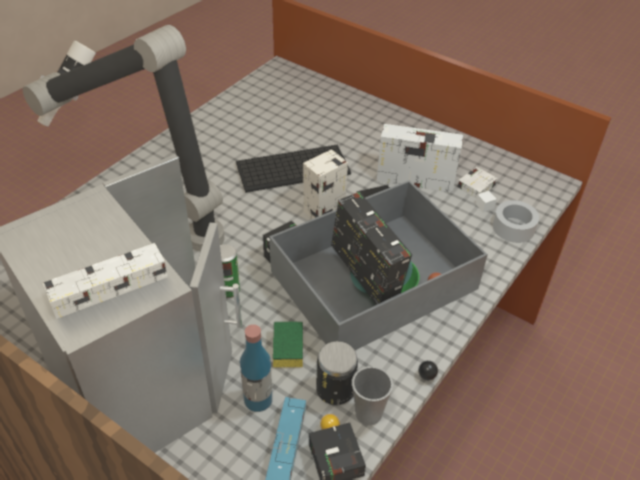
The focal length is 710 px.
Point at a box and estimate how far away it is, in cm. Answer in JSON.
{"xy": [477, 182], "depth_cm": 194.0}
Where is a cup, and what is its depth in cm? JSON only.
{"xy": [371, 388], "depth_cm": 144.7}
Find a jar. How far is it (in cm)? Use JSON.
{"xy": [336, 373], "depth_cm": 139.1}
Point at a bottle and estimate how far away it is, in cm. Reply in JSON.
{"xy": [256, 372], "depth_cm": 136.0}
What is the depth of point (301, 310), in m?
1.640
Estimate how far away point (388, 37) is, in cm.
211.7
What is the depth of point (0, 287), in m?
1.681
